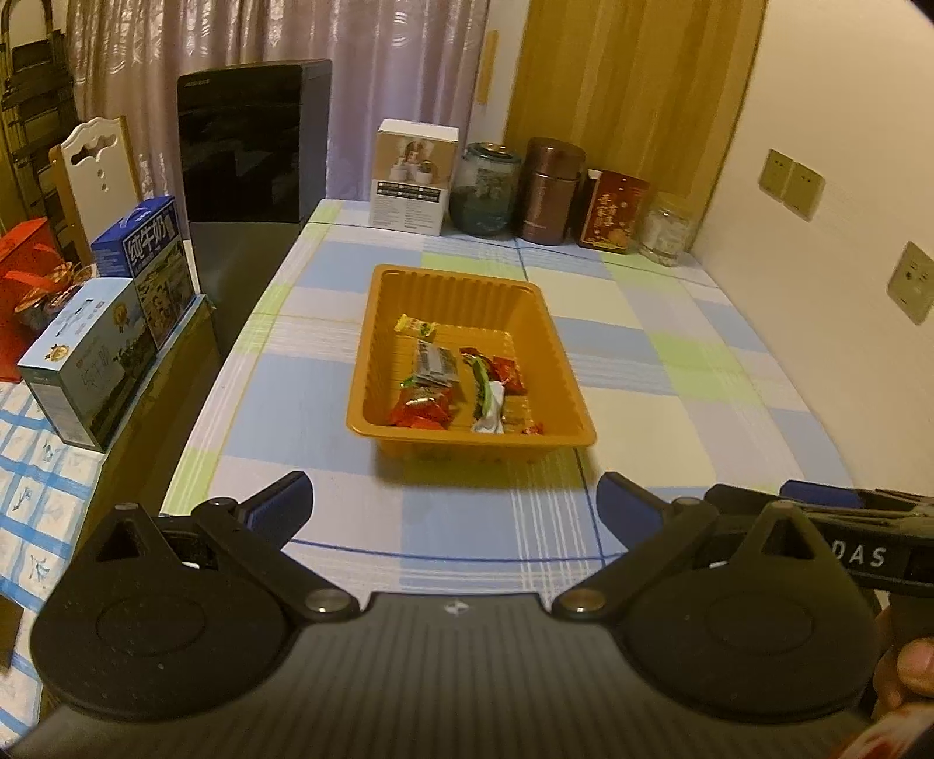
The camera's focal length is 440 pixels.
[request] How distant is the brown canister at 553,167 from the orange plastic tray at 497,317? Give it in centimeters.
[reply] It comes to 35.4 centimeters.
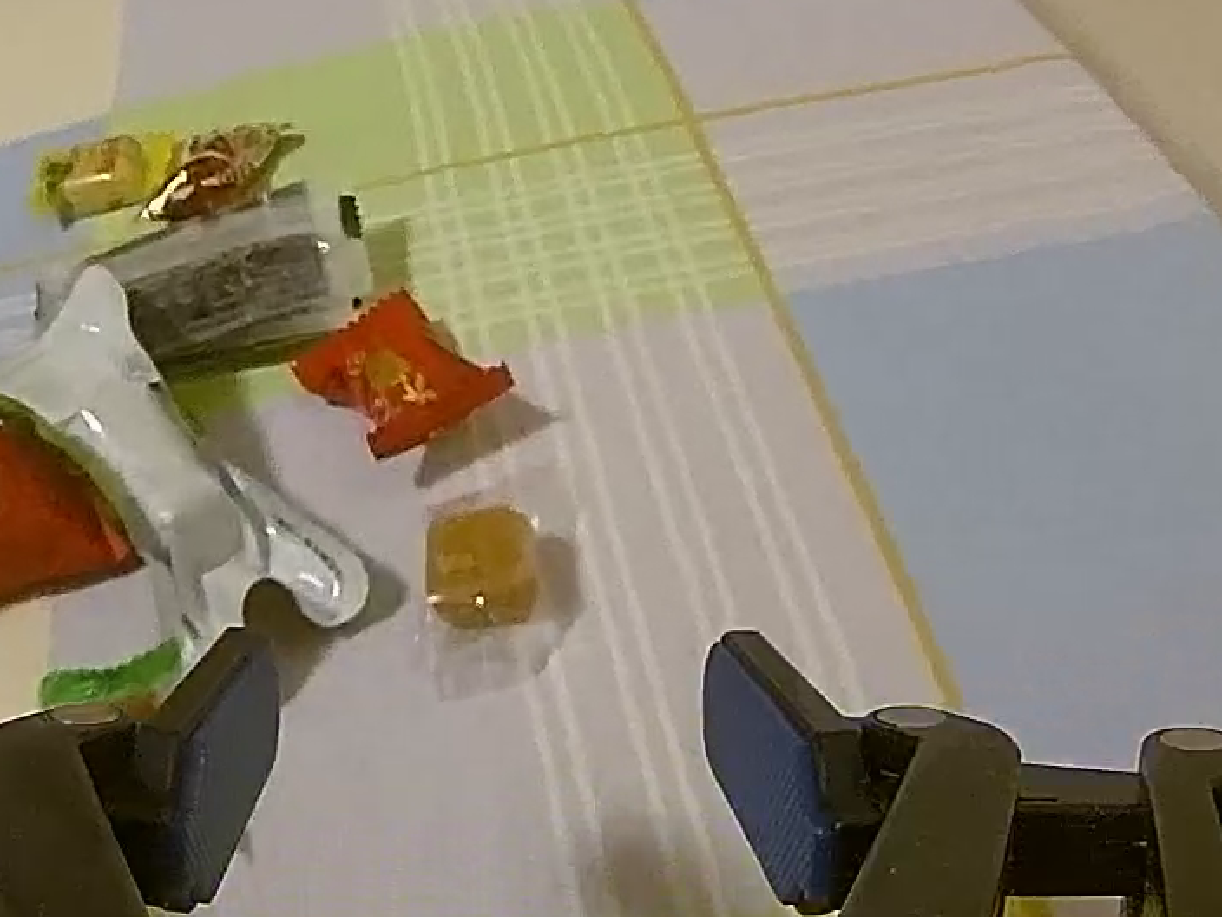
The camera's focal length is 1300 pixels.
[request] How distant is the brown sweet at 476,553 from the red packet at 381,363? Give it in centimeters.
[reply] It comes to 5.3 centimeters.
